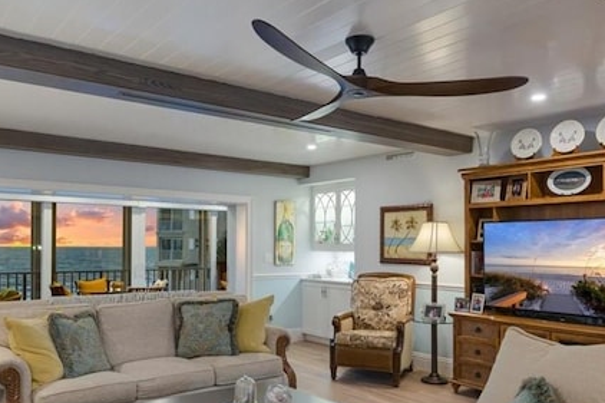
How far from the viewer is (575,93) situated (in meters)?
3.85

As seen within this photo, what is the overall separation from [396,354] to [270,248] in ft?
9.05

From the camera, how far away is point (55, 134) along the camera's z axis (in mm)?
5272

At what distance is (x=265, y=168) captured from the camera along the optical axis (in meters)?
6.94

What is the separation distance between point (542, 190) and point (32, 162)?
4.95m

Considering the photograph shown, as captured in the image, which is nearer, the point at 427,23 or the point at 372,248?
the point at 427,23

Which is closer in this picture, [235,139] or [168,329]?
[168,329]

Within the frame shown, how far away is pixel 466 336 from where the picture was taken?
4.64m

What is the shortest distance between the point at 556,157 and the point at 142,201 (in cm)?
520

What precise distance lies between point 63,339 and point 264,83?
218cm

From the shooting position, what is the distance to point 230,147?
5.92 m

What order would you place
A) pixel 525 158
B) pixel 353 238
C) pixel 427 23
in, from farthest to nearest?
pixel 353 238 > pixel 525 158 > pixel 427 23

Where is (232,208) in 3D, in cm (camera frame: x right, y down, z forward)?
(-96, 11, 717)

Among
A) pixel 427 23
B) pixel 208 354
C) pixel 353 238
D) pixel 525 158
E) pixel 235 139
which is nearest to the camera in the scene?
pixel 427 23

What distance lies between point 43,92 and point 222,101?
1.38 meters

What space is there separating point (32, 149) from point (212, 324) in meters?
2.76

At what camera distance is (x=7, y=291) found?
5.53 m

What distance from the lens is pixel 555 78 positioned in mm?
3490

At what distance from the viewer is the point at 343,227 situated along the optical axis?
23.3ft

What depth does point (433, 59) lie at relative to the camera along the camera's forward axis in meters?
3.15

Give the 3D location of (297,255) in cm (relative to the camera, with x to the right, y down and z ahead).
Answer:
(-7, 78, 739)

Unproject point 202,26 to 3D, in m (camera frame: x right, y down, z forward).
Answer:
(-0.50, -0.87, 2.70)

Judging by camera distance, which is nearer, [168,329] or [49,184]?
[168,329]
